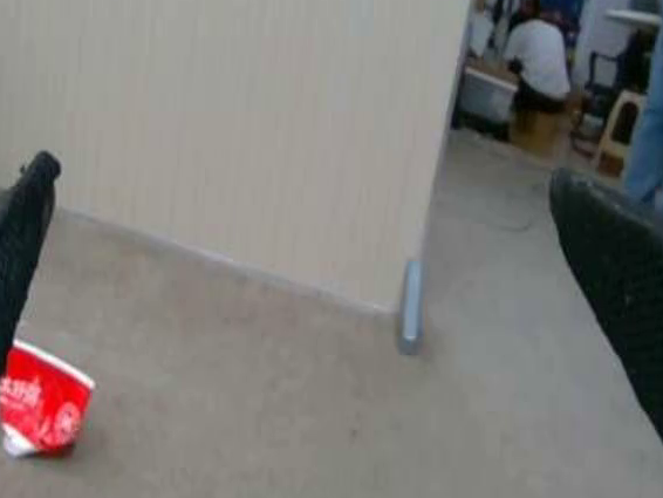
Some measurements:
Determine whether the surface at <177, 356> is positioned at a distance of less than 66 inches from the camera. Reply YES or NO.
YES
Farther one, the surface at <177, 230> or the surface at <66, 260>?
When the surface at <177, 230> and the surface at <66, 260> are compared by camera distance, the farther is the surface at <177, 230>.
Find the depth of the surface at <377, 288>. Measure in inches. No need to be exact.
The distance from the camera to the surface at <377, 288> is 51 inches.
